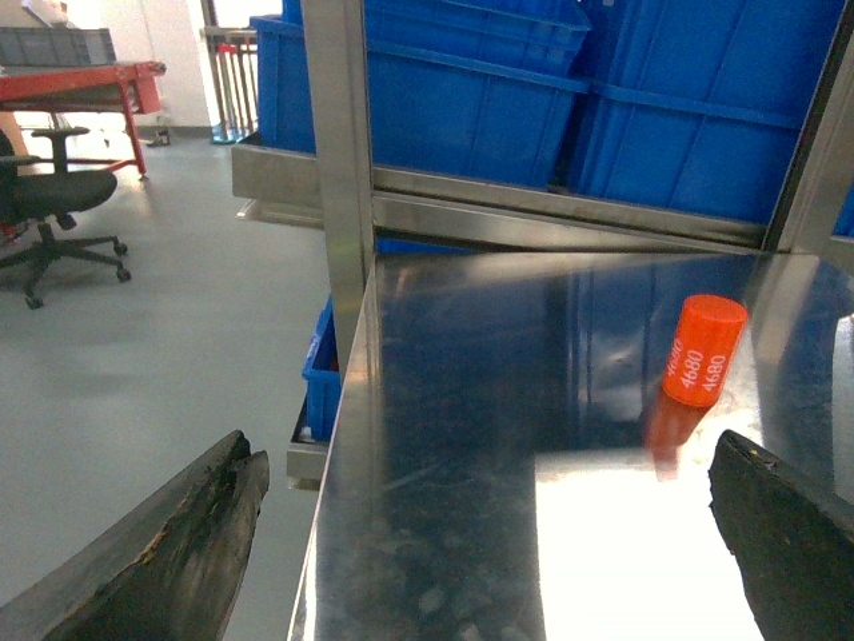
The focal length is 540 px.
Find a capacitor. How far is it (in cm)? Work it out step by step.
Location: (706, 350)
Edges: (684, 405), (720, 295)
Apparent span = √((720 - 684)² + (405 - 295)²) = 116 px
Real span ≈ 9.5 cm
Distance = focal length · real span / apparent span = 540 · 9.5 / 116 = 44.2 cm
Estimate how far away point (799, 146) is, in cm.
68.9
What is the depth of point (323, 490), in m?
0.366
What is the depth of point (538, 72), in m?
0.754
